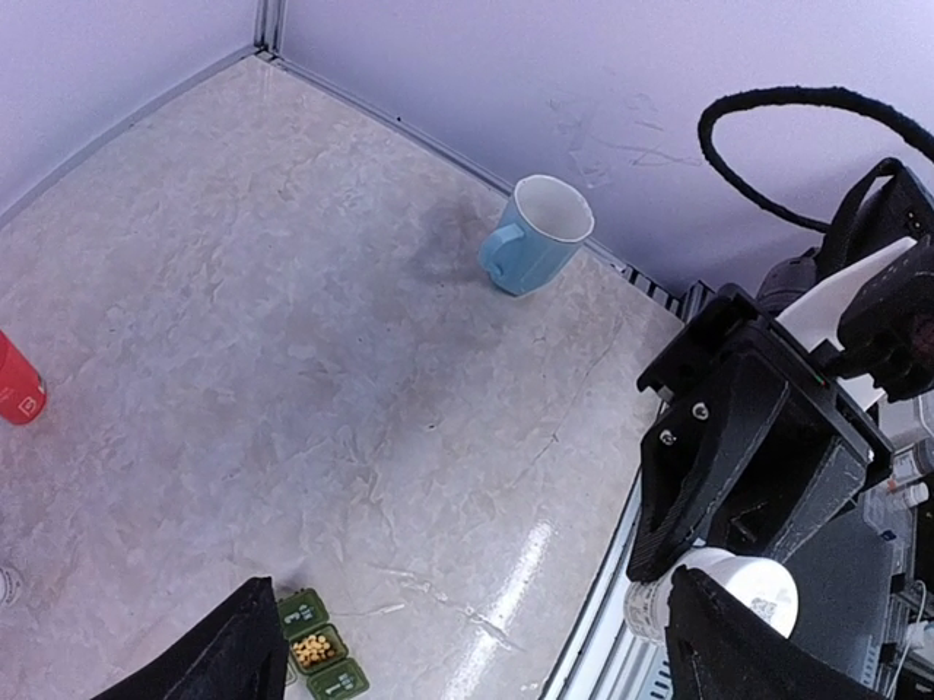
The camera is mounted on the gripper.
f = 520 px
In image coordinates, must the pale blue mug seen at <507, 255> move up or down to reach the white pill bottle seen at <756, 582>?
A) up
B) down
B
Which way does the pale blue mug seen at <507, 255> need to move relative to the camera to reach the orange bottle seen at <21, 382>, farther or closer?
A) closer
B) farther
A
Does the width of the pale blue mug seen at <507, 255> fall short of 40 millimetres?
A) Yes
B) No
B
Can you tell me if the orange bottle seen at <21, 382> is right or left of the white pill bottle seen at <756, 582> in this shot?
A) left
B) right
A
